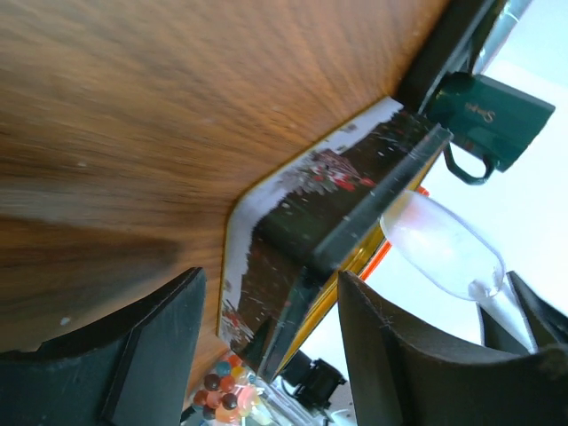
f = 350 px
Query: What's the depth of the spot at column 541, row 71 in this frame?
[1] 76 cm
[2] 156 cm
[3] 109 cm
Result: 1
Query: Compute the depth of the spot at column 171, row 326 in camera coordinates.
[1] 5 cm
[2] 19 cm
[3] 36 cm
[4] 10 cm
Result: 4
Query: In this picture, how far from the camera is the spot at column 247, row 239?
[1] 75 cm
[2] 16 cm
[3] 27 cm
[4] 45 cm
Result: 2
Query: For this image, determine the depth of the spot at column 523, row 172.
[1] 79 cm
[2] 114 cm
[3] 56 cm
[4] 163 cm
Result: 1
Query: Range to the spot at column 523, row 27?
[1] 298 cm
[2] 142 cm
[3] 67 cm
[4] 32 cm
Result: 3
Query: Give the depth of the spot at column 248, row 144 relative to the camera.
[1] 14 cm
[2] 29 cm
[3] 60 cm
Result: 1
